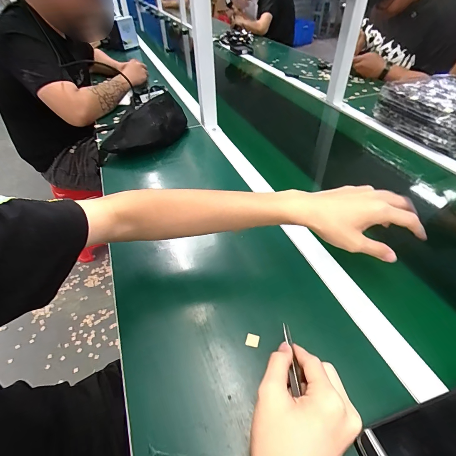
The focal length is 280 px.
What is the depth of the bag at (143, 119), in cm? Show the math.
Opposite edges: (99, 147), (184, 112)
Actual span: about 24.3 cm
Span in pixels = sqrt((184 - 99)^2 + (147 - 112)^2) = 92 px
Depth = focal length * actual span / span in pixels = 280 * 24.3 / 92 = 74.0 cm
